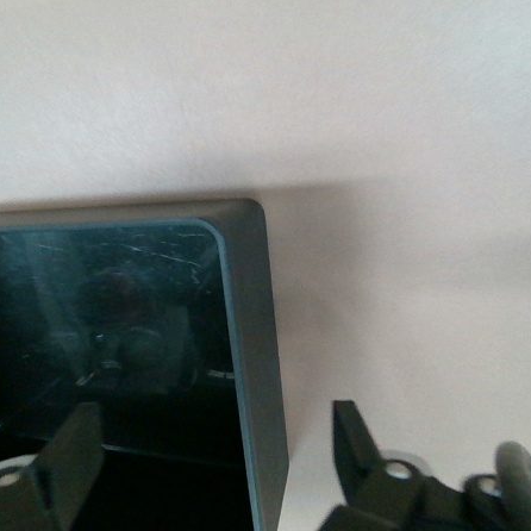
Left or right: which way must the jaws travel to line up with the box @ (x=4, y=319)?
left
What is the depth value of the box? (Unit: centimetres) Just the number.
39.5
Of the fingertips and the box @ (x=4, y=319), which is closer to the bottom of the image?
the fingertips
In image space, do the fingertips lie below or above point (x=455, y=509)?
above
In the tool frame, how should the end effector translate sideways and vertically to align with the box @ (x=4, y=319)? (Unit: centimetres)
19.7 to the left / 3.0 down
